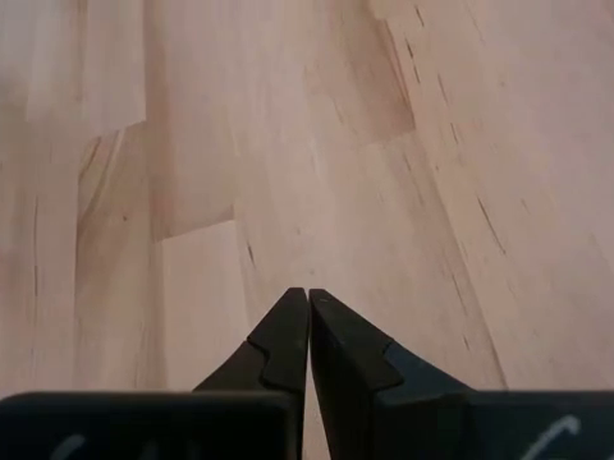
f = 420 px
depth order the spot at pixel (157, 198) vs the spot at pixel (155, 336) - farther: the spot at pixel (157, 198)
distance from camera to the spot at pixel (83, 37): 11 inches
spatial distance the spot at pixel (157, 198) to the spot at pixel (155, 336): 3 inches
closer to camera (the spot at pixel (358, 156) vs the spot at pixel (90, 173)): the spot at pixel (358, 156)
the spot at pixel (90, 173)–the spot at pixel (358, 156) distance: 6 inches
